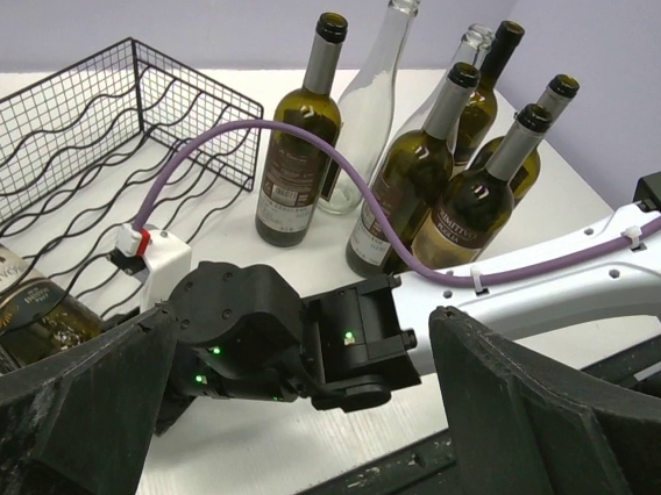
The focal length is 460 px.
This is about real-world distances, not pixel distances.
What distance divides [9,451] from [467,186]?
44.8cm

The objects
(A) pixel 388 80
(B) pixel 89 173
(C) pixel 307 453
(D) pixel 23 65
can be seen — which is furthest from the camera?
(D) pixel 23 65

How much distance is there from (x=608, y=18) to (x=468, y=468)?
1007mm

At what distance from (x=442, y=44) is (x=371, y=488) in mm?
918

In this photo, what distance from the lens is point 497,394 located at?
0.092 metres

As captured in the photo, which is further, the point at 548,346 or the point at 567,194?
the point at 567,194

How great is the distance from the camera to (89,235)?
548mm

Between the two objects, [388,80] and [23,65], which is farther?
[23,65]

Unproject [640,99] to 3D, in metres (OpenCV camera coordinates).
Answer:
(0.559, -0.268, 0.827)

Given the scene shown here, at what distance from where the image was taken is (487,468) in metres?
0.098

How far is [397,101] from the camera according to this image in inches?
36.33

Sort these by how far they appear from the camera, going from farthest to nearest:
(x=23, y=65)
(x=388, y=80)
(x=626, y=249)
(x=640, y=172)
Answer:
(x=640, y=172) → (x=23, y=65) → (x=388, y=80) → (x=626, y=249)

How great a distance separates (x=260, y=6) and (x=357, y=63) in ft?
0.831

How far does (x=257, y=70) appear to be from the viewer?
0.873 metres

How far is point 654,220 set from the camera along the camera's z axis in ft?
0.912

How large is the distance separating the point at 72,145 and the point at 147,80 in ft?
0.715

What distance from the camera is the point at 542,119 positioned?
398mm

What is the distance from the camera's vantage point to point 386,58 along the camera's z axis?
1.706ft

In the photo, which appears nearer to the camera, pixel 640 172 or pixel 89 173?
pixel 89 173

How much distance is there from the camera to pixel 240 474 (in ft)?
1.396

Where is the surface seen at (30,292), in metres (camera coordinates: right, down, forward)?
(-0.267, 0.040, 0.398)

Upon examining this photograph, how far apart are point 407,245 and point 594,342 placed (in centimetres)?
32.4

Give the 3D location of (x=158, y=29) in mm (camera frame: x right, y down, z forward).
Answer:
(-282, -358, 744)
